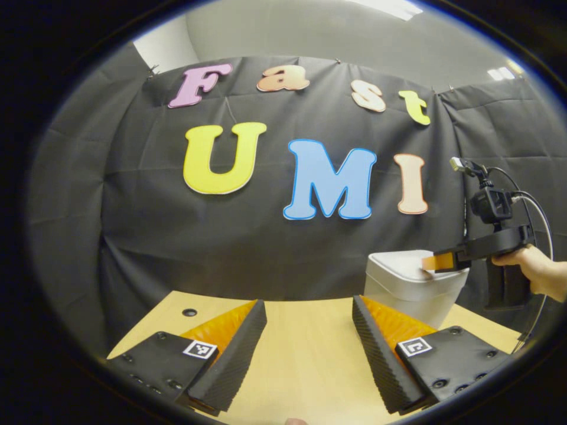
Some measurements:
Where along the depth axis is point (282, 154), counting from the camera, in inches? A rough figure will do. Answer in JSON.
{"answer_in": 27}
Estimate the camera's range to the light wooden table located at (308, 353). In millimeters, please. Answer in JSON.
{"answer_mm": 386}
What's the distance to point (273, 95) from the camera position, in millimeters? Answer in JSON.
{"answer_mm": 699}
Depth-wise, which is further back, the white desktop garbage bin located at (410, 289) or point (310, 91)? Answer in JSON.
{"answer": "point (310, 91)"}
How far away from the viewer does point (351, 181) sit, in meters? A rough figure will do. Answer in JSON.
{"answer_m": 0.71}
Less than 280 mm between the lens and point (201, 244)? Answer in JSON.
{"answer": false}
